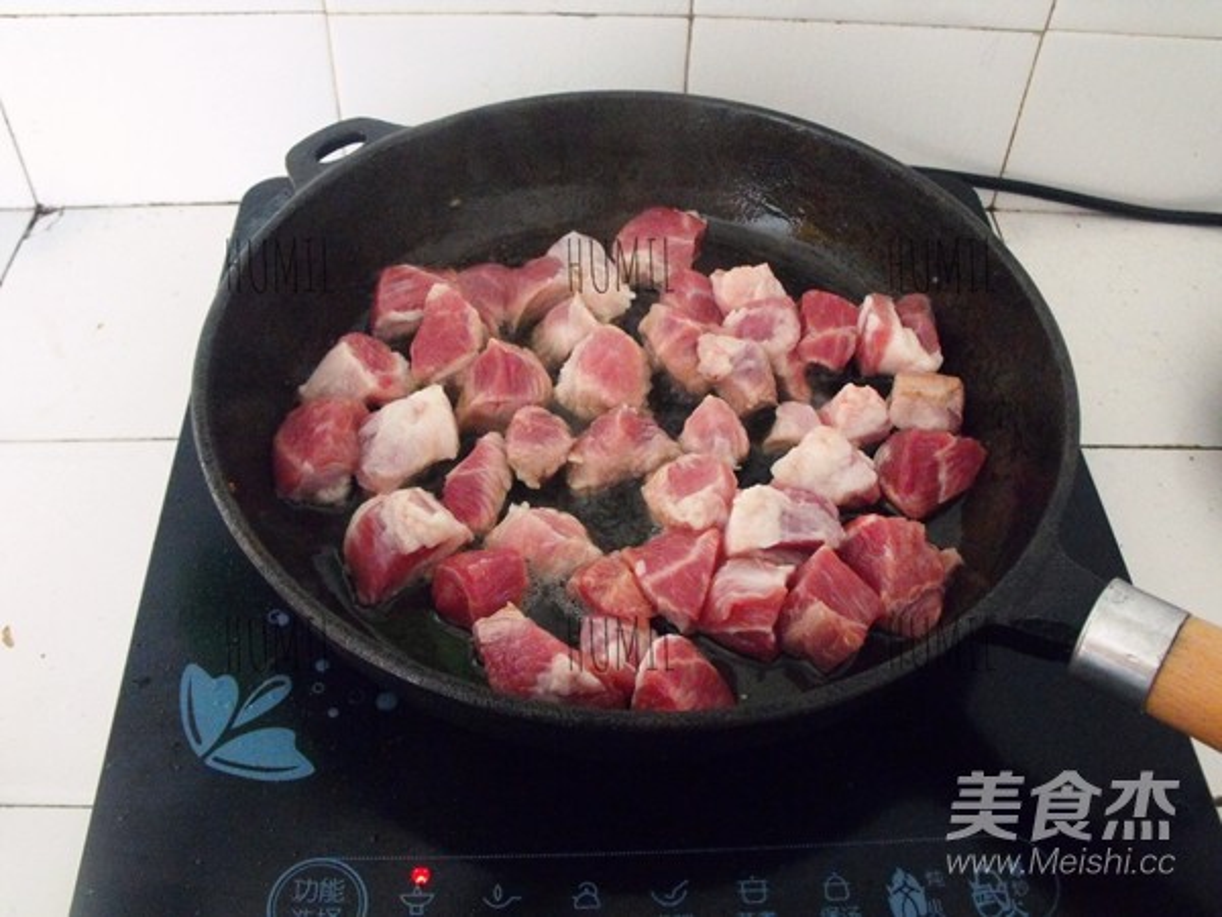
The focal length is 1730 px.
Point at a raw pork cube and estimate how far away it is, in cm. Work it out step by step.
Pixel: (536, 663)
Opposite edges: (471, 628), (620, 706)
Apparent span = sqrt((620 - 471)**2 + (706 - 628)**2) = 168 px
Actual span ~ 4.7 cm
Depth = focal length * actual span / apparent span = 1730 * 4.7 / 168 = 48.4 cm
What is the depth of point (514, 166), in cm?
62.7
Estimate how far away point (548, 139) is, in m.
0.622
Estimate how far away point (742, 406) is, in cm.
58.2
